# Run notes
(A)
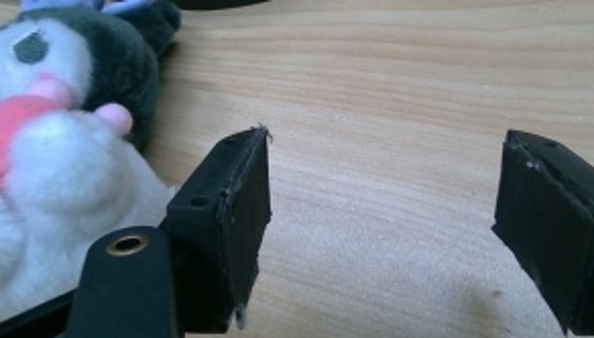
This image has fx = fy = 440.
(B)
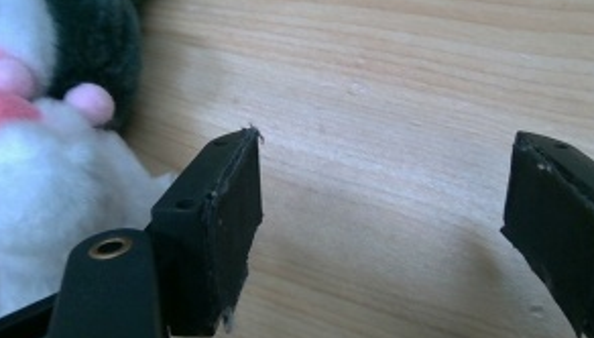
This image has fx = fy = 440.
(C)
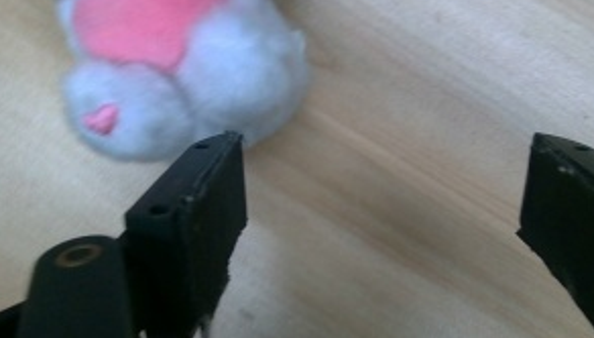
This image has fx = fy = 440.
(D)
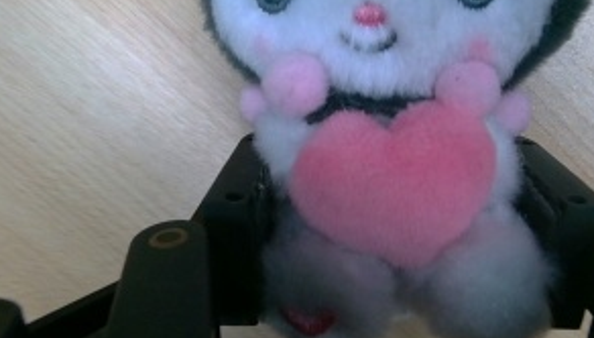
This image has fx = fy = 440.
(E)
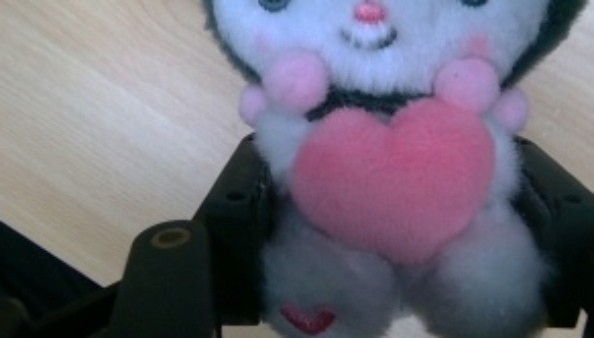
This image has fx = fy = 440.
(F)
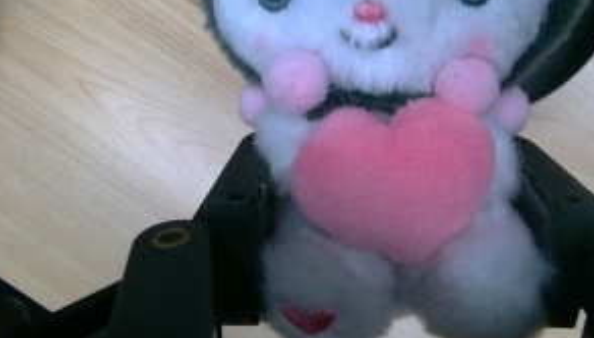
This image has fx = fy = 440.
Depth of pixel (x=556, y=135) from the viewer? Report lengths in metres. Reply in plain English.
Somewhere near 0.237 m.
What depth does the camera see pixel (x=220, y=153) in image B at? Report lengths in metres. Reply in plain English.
0.088 m.
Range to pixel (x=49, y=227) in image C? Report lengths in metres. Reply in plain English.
That's 0.147 m.
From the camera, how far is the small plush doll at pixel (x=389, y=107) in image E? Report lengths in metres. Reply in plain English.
It's 0.065 m away.
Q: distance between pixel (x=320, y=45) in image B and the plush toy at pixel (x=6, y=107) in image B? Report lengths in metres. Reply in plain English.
They're about 0.088 m apart.
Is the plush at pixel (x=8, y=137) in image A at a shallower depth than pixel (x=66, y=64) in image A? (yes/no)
Yes.
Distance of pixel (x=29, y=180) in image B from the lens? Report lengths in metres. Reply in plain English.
0.076 m, roughly.
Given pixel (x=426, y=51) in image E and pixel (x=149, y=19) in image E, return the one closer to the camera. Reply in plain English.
Pixel (x=426, y=51) in image E sits closer.
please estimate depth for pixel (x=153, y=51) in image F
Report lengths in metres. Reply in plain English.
It's about 0.281 m away.
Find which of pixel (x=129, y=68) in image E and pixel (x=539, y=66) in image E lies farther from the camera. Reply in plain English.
Looks like pixel (x=129, y=68) in image E.
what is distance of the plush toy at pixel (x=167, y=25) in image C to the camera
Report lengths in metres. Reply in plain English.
I'd estimate 0.090 m.
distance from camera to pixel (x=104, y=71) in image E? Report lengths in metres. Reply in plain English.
0.217 m.
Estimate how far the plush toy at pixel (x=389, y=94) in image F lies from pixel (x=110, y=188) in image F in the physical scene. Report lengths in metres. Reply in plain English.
approx 0.265 m
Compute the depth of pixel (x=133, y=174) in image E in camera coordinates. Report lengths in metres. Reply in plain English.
0.223 m from the camera.
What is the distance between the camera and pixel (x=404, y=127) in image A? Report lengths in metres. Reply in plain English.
0.151 m from the camera.
